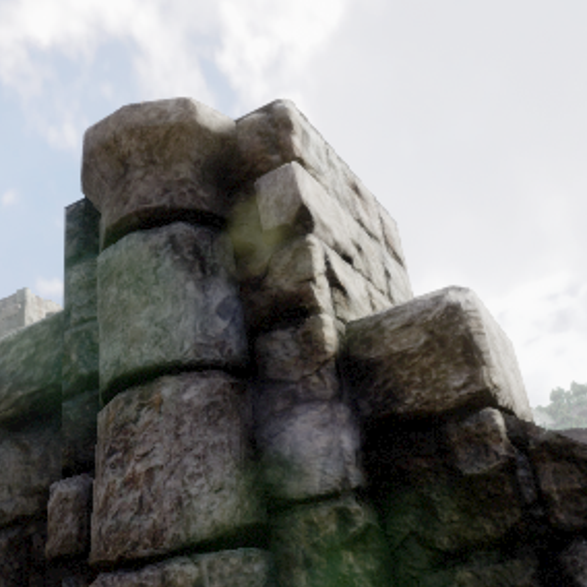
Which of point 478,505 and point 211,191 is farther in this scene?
point 211,191

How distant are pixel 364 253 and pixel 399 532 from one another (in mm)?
1322

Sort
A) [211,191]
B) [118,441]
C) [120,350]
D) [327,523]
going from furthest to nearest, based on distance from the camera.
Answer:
[211,191]
[120,350]
[118,441]
[327,523]

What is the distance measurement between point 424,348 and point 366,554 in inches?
28.8

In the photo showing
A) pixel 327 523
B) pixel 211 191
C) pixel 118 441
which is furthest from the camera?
pixel 211 191

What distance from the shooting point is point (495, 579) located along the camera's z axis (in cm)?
204

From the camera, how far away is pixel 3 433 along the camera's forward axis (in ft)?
11.0

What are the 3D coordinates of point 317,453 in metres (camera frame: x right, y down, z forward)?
(0.08, 0.54, 2.19)

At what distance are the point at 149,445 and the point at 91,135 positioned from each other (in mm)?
1369

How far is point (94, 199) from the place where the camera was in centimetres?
292

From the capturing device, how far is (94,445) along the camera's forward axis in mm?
2682

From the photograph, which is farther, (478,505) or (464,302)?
(464,302)

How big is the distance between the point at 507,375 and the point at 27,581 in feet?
7.51

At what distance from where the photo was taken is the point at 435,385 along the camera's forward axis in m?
2.28

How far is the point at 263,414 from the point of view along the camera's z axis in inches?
92.4

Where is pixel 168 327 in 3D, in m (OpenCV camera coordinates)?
(-0.45, 0.12, 2.38)

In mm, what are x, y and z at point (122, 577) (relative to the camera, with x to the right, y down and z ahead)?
(-539, 896, 2037)

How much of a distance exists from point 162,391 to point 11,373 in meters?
1.44

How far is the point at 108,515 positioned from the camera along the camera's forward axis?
2.14m

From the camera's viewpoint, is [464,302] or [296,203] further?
[296,203]

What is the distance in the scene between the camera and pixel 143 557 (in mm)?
2043

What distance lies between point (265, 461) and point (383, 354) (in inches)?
22.6

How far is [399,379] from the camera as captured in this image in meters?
2.35
